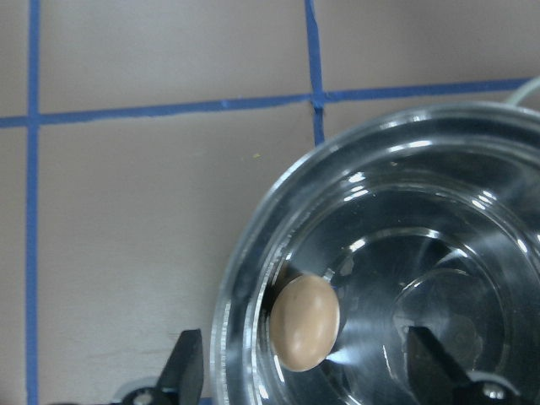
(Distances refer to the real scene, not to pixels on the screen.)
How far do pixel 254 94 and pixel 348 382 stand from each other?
234mm

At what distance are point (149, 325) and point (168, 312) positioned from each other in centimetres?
1.8

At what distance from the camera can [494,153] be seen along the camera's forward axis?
0.200 meters

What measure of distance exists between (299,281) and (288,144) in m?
0.124

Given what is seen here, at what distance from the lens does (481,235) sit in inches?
10.41

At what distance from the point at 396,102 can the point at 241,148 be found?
0.135 metres

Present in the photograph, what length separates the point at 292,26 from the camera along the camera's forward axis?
1.106 ft

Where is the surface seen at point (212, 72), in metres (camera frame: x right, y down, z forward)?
(-0.051, -0.112, 0.334)

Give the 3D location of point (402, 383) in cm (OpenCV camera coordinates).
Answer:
(9.0, 12.4, 27.1)

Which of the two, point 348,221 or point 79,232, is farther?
point 79,232

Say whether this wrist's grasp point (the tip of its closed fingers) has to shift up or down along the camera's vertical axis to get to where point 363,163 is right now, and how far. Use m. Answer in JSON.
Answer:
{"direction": "up", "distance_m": 0.078}

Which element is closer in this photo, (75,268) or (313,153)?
(313,153)

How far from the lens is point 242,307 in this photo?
188mm

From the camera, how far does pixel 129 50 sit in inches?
13.35

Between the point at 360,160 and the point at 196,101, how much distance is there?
0.186m

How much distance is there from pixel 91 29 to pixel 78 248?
7.53 inches

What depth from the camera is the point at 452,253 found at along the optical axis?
27.5 centimetres

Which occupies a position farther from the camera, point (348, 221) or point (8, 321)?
point (8, 321)

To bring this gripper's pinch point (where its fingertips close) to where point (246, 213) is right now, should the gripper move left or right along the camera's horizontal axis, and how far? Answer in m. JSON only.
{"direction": "left", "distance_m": 0.033}

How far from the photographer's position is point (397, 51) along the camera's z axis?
1.087 feet

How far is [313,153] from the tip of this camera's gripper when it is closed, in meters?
0.086

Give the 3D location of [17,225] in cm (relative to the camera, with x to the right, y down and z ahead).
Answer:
(-21.1, 1.8, 32.4)

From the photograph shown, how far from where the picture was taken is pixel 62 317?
313 mm

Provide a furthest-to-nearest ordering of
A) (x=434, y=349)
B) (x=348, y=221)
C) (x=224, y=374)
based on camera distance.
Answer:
1. (x=348, y=221)
2. (x=224, y=374)
3. (x=434, y=349)

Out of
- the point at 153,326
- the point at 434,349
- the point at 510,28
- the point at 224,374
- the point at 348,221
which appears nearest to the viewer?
the point at 434,349

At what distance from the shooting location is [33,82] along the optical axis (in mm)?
339

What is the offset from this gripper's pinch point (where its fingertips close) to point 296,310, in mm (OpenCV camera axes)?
(2, 8, 78)
